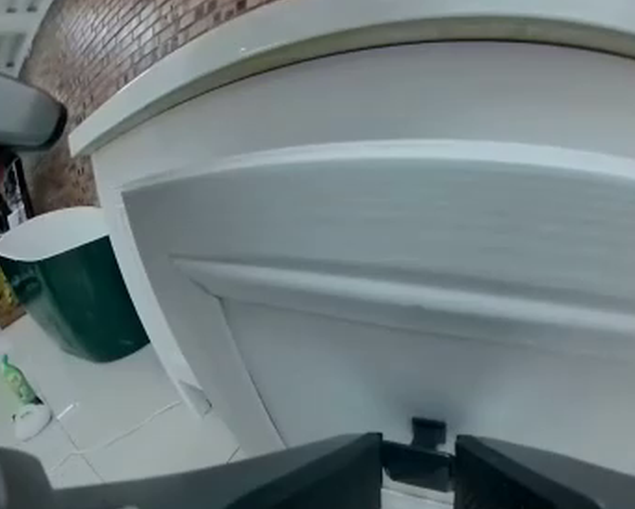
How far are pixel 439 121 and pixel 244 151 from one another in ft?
0.736

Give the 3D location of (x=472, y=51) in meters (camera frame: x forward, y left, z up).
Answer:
(0.181, -0.108, 0.170)

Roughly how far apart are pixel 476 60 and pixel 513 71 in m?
0.031

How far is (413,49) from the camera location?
0.681 ft

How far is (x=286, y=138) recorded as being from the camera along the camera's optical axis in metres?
0.307

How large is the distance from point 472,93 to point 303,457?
26.1 centimetres

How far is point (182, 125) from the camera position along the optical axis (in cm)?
38.7

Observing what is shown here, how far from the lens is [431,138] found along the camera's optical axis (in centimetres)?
22.5

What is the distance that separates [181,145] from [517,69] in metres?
0.411

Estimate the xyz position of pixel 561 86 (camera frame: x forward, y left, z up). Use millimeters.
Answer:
(150, -173, 143)

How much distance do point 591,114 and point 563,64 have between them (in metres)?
0.046

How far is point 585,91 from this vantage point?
0.140 metres

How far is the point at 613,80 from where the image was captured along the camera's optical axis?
0.403ft

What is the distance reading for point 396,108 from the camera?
0.234 metres

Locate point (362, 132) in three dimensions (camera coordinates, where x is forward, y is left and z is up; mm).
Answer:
(259, -37, 115)

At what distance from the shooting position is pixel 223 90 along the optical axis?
12.95 inches

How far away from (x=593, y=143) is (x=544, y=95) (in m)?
0.056

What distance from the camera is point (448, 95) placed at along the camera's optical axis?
0.205 metres
